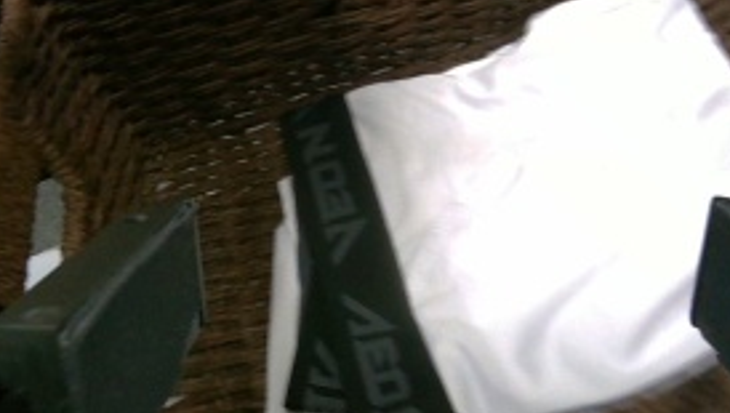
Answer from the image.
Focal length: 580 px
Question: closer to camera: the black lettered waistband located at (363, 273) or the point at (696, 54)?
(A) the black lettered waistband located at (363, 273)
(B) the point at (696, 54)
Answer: A

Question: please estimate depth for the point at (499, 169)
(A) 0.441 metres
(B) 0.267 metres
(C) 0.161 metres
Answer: B

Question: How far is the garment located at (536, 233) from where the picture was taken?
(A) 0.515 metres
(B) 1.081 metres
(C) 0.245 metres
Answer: C

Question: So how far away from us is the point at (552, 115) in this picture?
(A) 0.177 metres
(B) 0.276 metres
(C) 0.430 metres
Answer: B

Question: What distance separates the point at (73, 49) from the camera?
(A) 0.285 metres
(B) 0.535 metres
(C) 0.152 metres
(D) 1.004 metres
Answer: A

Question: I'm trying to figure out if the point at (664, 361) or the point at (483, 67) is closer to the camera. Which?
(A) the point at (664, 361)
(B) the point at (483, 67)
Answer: A

